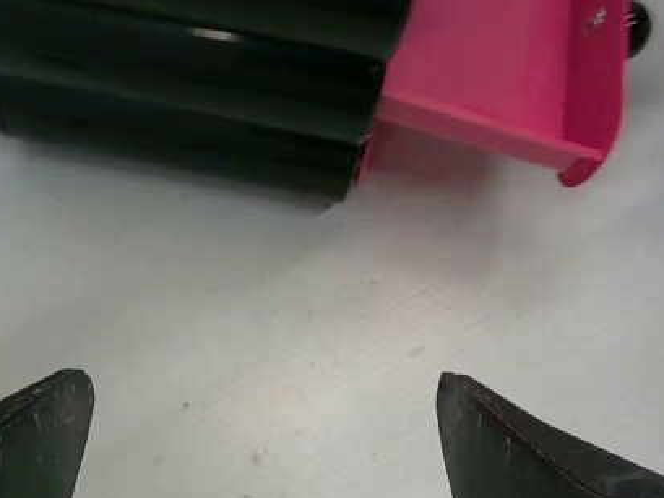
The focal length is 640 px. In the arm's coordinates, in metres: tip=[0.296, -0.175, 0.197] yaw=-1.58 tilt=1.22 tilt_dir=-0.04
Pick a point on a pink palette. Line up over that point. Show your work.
Pink palette: pixel (510, 59)
Spot straight below the gripper: (248, 468)
Error right in the picture ≈ 0.125 m
Error up in the picture ≈ 0.195 m
Picture right, in the arm's axes = (cos(yaw), sin(yaw)) = (cos(-1.58), sin(-1.58)) = (-0.009, -1.000)
Picture up, in the arm's axes = (-sin(yaw), cos(yaw)) = (1.000, -0.009)
Move = error right × picture right + error up × picture up = 0.125 × (-0.009, -1.000) + 0.195 × (1.000, -0.009) = (0.194, -0.127) m
Goal = tip + move = (0.296, -0.175) + (0.194, -0.127) = (0.490, -0.302) m
Distance to move = √(0.194² + (-0.127)²) = 0.232 m
Lined up to begin with (within 0.02 m)? 0.232 ≥ 0.02, so no
